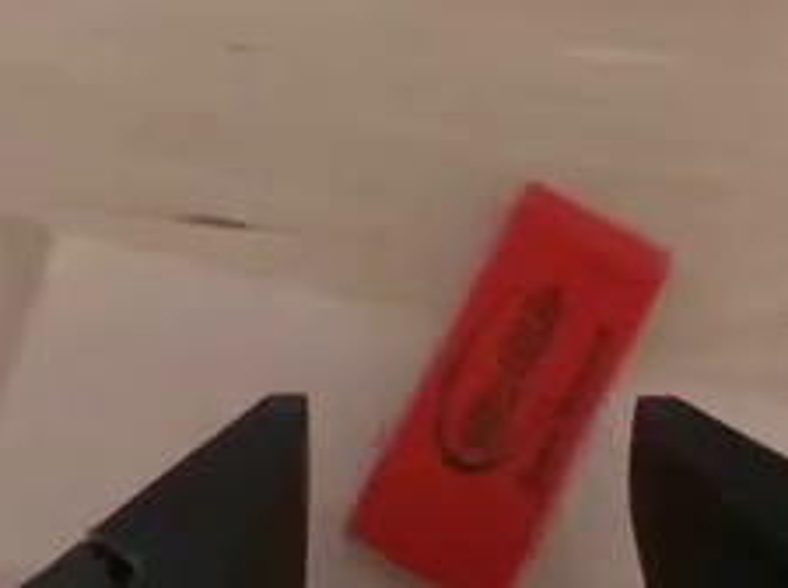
### What's the actual width across the small red block near 467,481? A rough figure will do.
0.02 metres

### What's the biggest dimension of the small red block near 467,481? A rough figure will do.
0.05 metres

